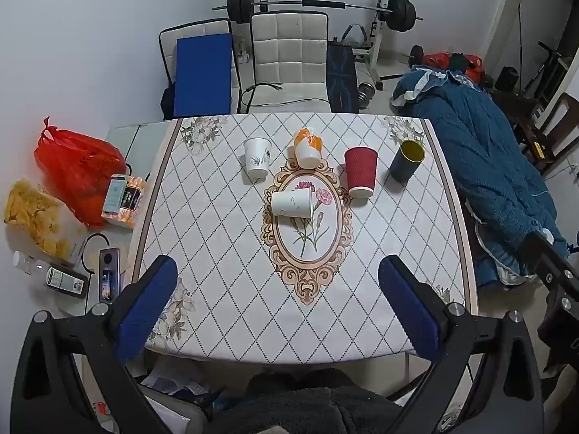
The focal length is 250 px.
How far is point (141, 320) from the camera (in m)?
0.076
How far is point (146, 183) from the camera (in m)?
0.670
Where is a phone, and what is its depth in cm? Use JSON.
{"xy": [108, 273], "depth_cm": 51.5}
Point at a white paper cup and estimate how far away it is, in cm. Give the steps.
Position in the image: (292, 204)
Edges: (271, 203), (313, 203)
Apparent size = 313 - 271 = 42 px
Actual size ≈ 9.5 cm
Distance from the camera = focal length × actual size / apparent size = 250 × 9.5 / 42 = 56.5 cm
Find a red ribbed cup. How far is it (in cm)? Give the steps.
Position in the image: (360, 172)
Edges: (357, 198), (361, 146)
Apparent size = √((361 - 357)² + (198 - 146)²) = 52 px
Actual size ≈ 13.0 cm
Distance from the camera = focal length × actual size / apparent size = 250 × 13.0 / 52 = 62.5 cm
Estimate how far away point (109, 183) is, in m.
0.607
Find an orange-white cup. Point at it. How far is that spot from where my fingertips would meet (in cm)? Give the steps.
Where the fingertips would meet: pixel (275, 249), depth ≈ 13.1 cm
Orange-white cup: pixel (308, 148), depth ≈ 61.7 cm
Forward = object depth - fingertip depth = 61.7 - 13.1 = 48.6 cm
Right of the fingertips ≈ 8.1 cm
Down from the fingertips ≈ -12.7 cm
Straight-line distance = √(forward² + right² + down²) = √(48.6² + 8.1² + (-12.7)²) = 50.9 cm
